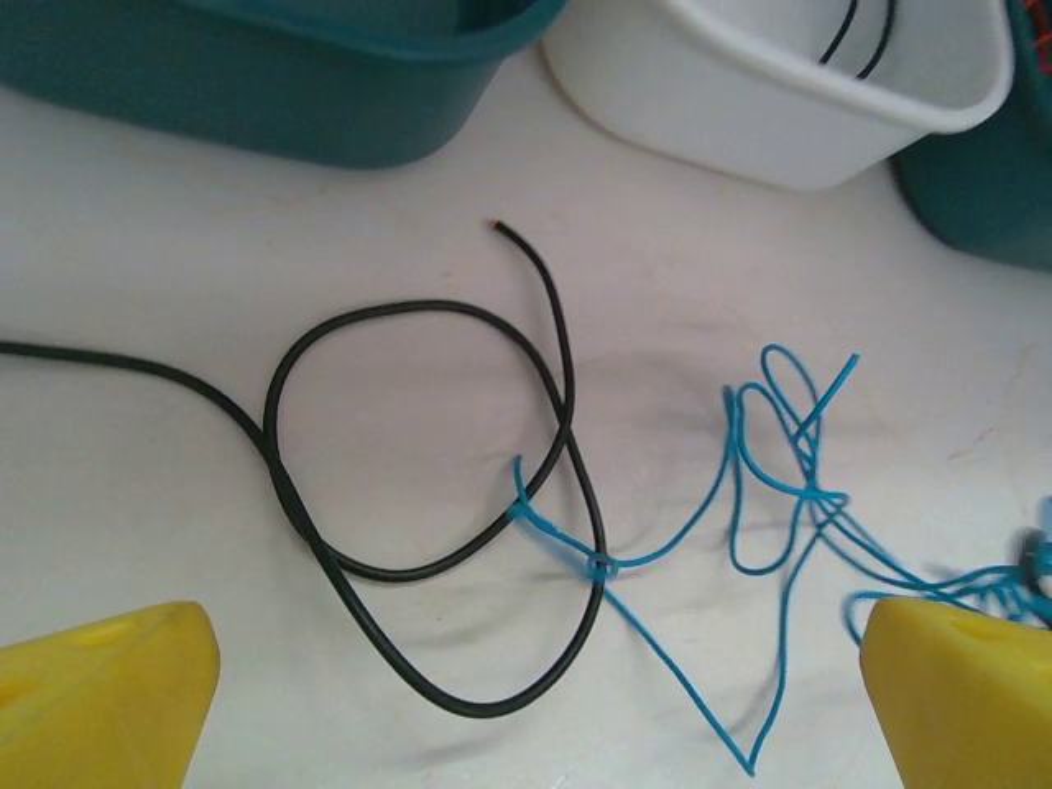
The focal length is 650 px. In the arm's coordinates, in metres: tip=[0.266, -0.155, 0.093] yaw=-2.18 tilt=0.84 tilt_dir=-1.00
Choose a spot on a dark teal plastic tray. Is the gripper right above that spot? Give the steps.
Dark teal plastic tray: at (352, 83)
Going straight down, the gripper lands at: (413, 622)
Gap right in the picture ≈ -0.032 m
Gap up in the picture ≈ 0.113 m
Picture right, in the arm's axes = (cos(yaw), sin(yaw)) = (cos(-2.18), sin(-2.18)) = (-0.572, -0.820)
Picture up, in the arm's axes = (-sin(yaw), cos(yaw)) = (0.820, -0.572)
Move = gap right · picture right + gap up · picture up = -0.032 · (-0.572, -0.820) + 0.113 · (0.820, -0.572) = (0.111, -0.038) m
Target = tip + move = (0.266, -0.155) + (0.111, -0.038) = (0.377, -0.193) m
Distance to move = √(0.111² + (-0.038)²) = 0.117 m
Lined up (within 0.02 m)? 0.117 ≥ 0.02, so no
